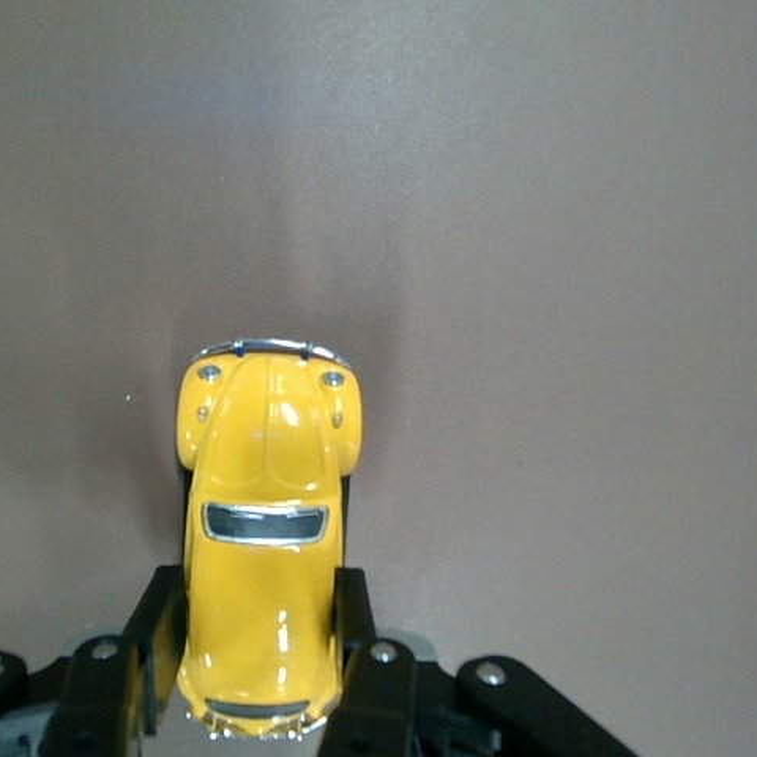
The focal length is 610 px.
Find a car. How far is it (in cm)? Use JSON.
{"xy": [270, 409], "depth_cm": 14.2}
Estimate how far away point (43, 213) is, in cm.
16.1
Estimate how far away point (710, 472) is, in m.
0.18
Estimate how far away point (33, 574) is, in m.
0.17
